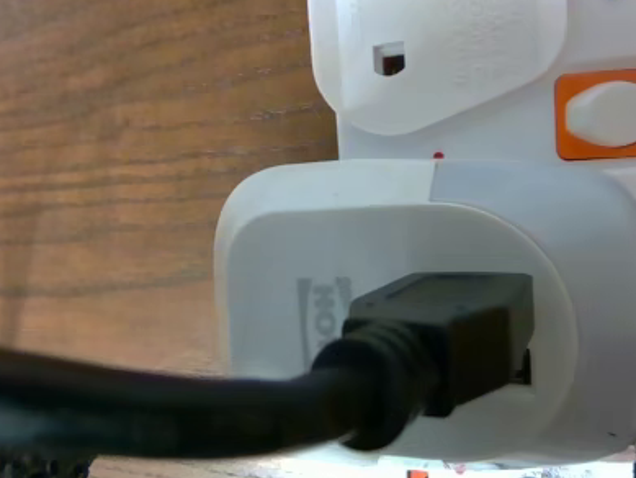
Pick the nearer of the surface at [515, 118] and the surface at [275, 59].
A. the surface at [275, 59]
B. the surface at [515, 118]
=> B.
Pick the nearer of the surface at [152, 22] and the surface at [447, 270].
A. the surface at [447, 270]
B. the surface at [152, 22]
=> A.
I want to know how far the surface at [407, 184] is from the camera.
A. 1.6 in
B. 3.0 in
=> B.
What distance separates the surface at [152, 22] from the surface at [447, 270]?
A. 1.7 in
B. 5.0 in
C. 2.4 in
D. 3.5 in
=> B.
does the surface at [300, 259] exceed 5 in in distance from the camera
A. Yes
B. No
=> B.
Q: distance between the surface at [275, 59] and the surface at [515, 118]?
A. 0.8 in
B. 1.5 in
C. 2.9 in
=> C.
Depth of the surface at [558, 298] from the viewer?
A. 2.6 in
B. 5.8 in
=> A.
